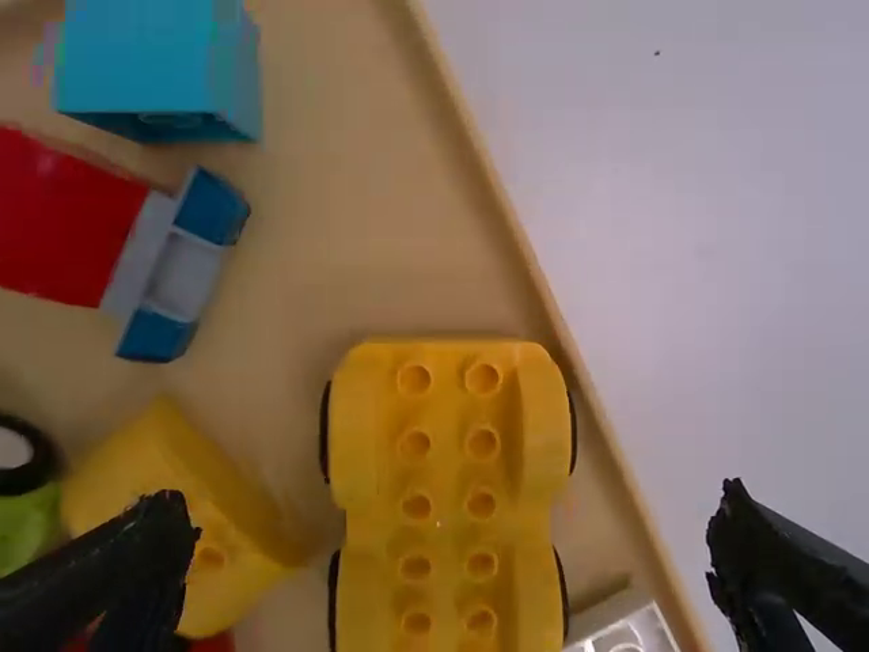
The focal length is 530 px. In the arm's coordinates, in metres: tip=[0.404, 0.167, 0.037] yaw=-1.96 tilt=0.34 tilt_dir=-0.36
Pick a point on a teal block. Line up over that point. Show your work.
Teal block: pixel (156, 69)
Spot straight below the gripper: (449, 462)
Offset right in the image ≈ -0.060 m
Offset up in the image ≈ 0.086 m
Image right, in the arm's axes = (cos(yaw), sin(yaw)) = (cos(-1.96), sin(-1.96)) = (-0.379, -0.925)
Image up, in the arm's axes = (-sin(yaw), cos(yaw)) = (0.925, -0.379)
Move = offset right × image right + offset up × image up = -0.060 × (-0.379, -0.925) + 0.086 × (0.925, -0.379) = (0.102, 0.023) m
Target = tip + move = (0.404, 0.167) + (0.102, 0.023) = (0.506, 0.190) m
Distance to move = √(0.102² + 0.023²) = 0.105 m
Lined up to begin with (within 0.02 m)? 0.105 ≥ 0.02, so no
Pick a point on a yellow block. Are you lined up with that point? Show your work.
Yellow block: pixel (232, 526)
Spot straight below the gripper: (449, 462)
Offset right in the image ≈ -0.055 m
Offset up in the image ≈ -0.019 m
Image right, in the arm's axes = (cos(yaw), sin(yaw)) = (cos(-1.96), sin(-1.96)) = (-0.379, -0.925)
Image up, in the arm's axes = (-sin(yaw), cos(yaw)) = (0.925, -0.379)
Move = offset right × image right + offset up × image up = -0.055 × (-0.379, -0.925) + (-0.019) × (0.925, -0.379) = (0.003, 0.058) m
Target = tip + move = (0.404, 0.167) + (0.003, 0.058) = (0.407, 0.225) m
Distance to move = √(0.003² + 0.058²) = 0.058 m
Lined up (within 0.02 m)? 0.058 ≥ 0.02, so no
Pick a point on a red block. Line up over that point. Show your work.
Red block: pixel (68, 224)
Spot straight below the gripper: (449, 462)
Offset right in the image ≈ -0.084 m
Offset up in the image ≈ 0.055 m
Image right, in the arm's axes = (cos(yaw), sin(yaw)) = (cos(-1.96), sin(-1.96)) = (-0.379, -0.925)
Image up, in the arm's axes = (-sin(yaw), cos(yaw)) = (0.925, -0.379)
Move = offset right × image right + offset up × image up = -0.084 × (-0.379, -0.925) + 0.055 × (0.925, -0.379) = (0.083, 0.057) m
Target = tip + move = (0.404, 0.167) + (0.083, 0.057) = (0.487, 0.224) m
Distance to move = √(0.083² + 0.057²) = 0.101 m
Lined up to begin with (within 0.02 m)? 0.101 ≥ 0.02, so no
